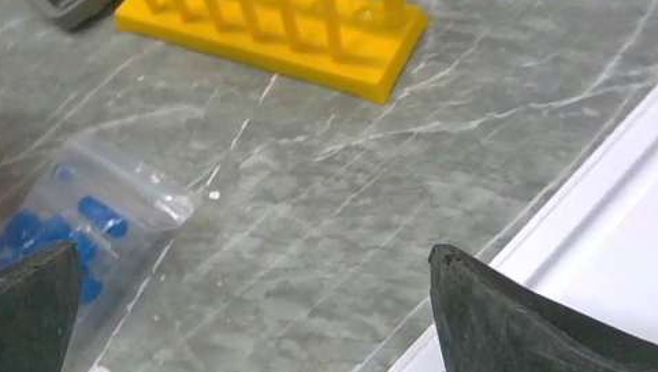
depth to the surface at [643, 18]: 39 centimeters.
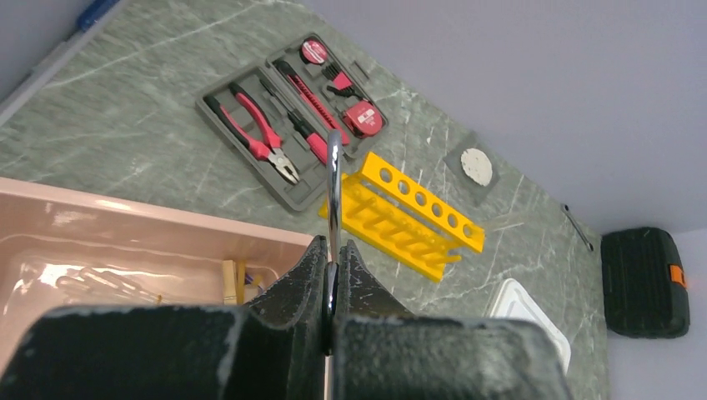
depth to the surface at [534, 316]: 69 centimeters.
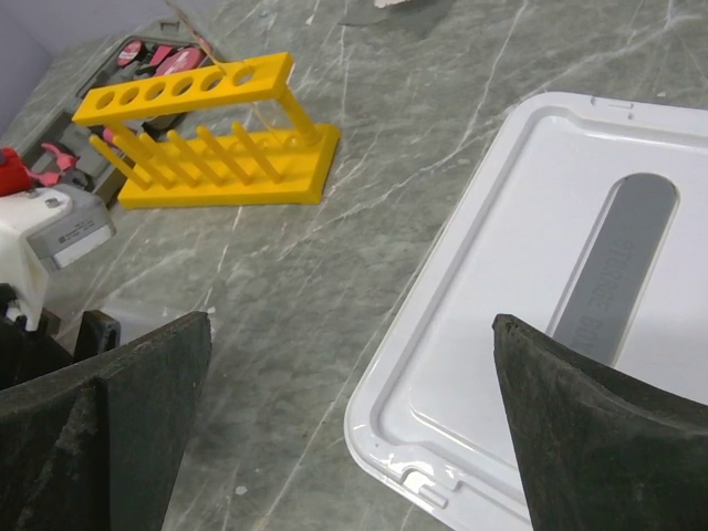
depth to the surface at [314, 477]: 29 centimeters.
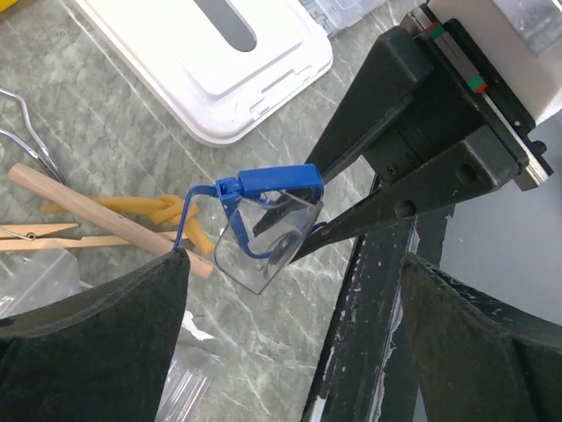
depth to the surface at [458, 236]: 48 centimeters.
